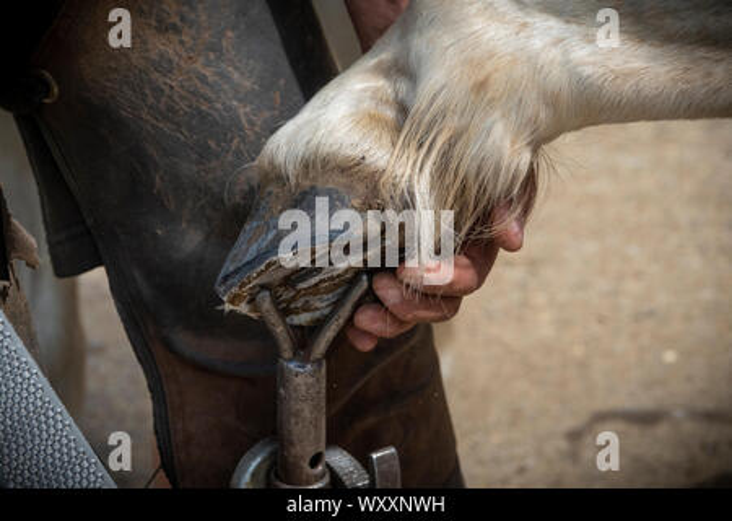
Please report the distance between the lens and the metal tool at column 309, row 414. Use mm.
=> 1082
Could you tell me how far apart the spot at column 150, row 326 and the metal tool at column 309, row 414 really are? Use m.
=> 0.183
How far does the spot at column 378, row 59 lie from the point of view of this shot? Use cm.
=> 105.3
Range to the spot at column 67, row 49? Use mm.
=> 1102
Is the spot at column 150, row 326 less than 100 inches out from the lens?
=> Yes
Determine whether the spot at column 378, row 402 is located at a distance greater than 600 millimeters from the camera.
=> Yes
